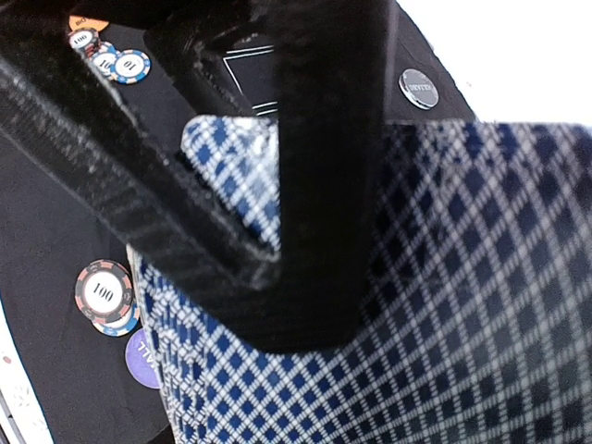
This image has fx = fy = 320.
Give the 3D distance separating the point at (400,117) and the point at (107,400). A rough figure will do.
16 in

How far from the camera would you say the point at (467,61) is? A rough figure will do.
18 in

How far away does the point at (457,34) sit from the point where this was shot? A rough figure will do.
17 in

I'm checking: the point at (553,96) further than 30 in from the camera? Reply YES or NO.
NO

What distance is the point at (107,400) from the camera at? A rough figure will do.
7 in

Tell me how far into the scene the point at (161,409) sits, measured from the camera. A rough figure will do.
7 in

Depth check: which is nearer the camera, the point at (29,256) or the point at (400,117)?
the point at (29,256)

how far apart the point at (457,34) and the point at (161,409)
A rough figure will do.
26 in

